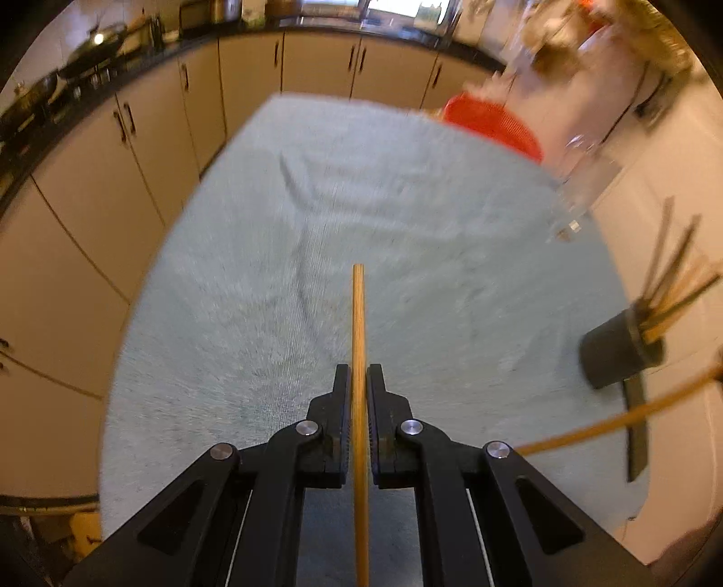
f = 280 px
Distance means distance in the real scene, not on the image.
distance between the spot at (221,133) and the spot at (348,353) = 167.7 cm
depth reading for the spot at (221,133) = 126.9 cm
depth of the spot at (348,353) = 21.1 cm
